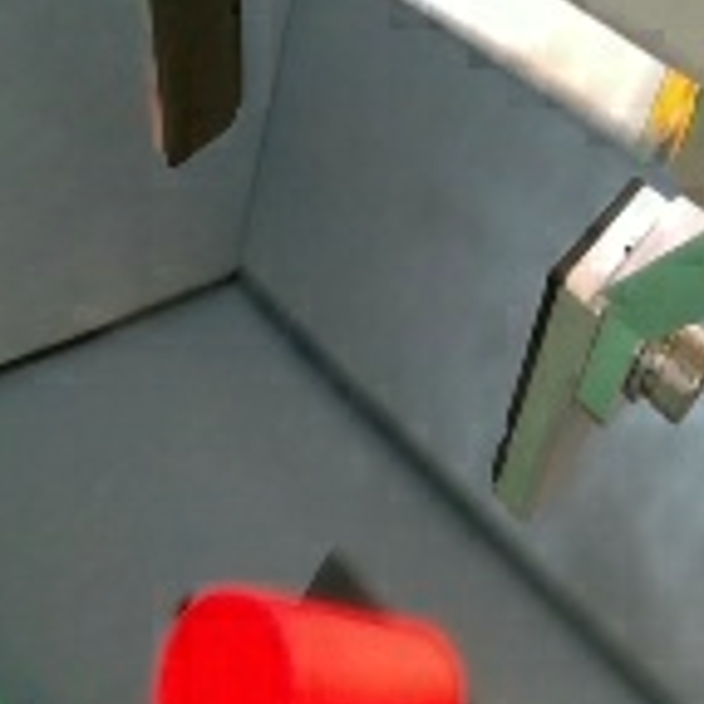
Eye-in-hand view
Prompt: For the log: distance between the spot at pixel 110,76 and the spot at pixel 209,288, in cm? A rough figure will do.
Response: About 13 cm.

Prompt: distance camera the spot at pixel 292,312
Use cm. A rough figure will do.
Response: About 55 cm.

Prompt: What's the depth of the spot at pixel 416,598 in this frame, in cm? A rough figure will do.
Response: About 42 cm.

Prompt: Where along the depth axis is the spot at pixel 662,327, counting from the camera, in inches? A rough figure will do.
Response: About 4 in.

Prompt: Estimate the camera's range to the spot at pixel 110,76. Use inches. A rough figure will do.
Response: About 20 in.

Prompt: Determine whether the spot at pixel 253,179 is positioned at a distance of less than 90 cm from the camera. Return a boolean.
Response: True

